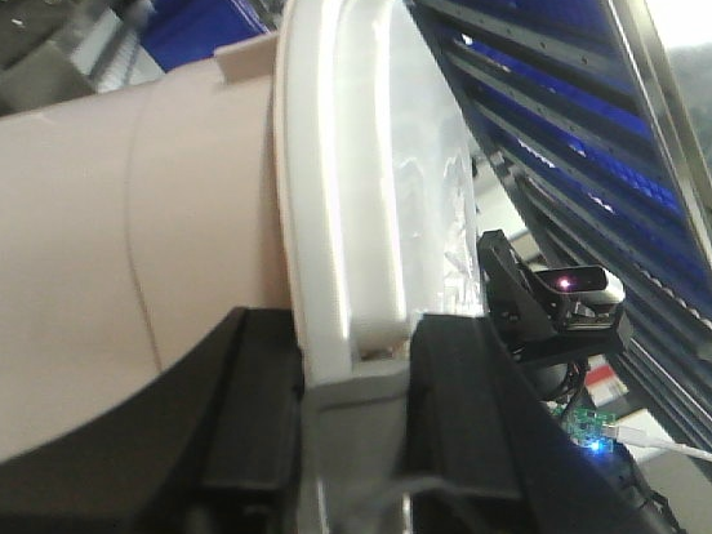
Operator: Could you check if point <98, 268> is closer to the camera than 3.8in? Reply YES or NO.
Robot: NO
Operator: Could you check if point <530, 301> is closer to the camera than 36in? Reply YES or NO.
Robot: YES
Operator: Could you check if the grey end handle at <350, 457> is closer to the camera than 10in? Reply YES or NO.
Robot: YES
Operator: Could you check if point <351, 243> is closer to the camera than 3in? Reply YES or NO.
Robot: NO
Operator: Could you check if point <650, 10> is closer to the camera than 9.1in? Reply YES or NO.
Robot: NO
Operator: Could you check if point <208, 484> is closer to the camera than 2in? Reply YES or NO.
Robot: NO
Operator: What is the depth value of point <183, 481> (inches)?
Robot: 3
